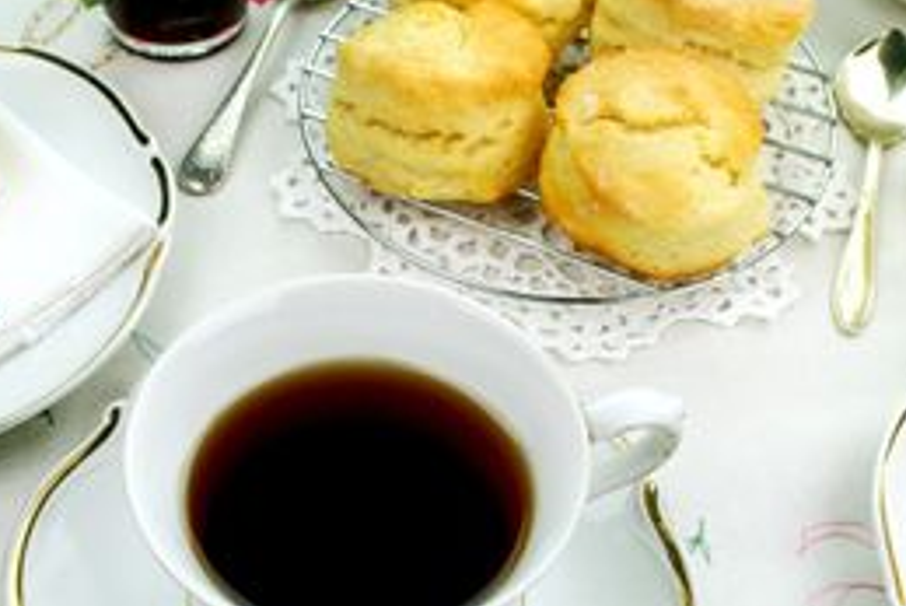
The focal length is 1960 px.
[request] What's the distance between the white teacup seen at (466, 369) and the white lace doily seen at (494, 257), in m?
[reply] 0.116 m
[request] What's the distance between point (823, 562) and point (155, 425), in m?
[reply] 0.176 m
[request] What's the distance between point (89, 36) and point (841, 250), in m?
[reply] 0.235 m
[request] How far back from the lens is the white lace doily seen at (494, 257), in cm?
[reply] 53.6 cm
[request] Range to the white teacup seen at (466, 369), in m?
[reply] 0.425 m
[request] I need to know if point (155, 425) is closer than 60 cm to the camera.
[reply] yes
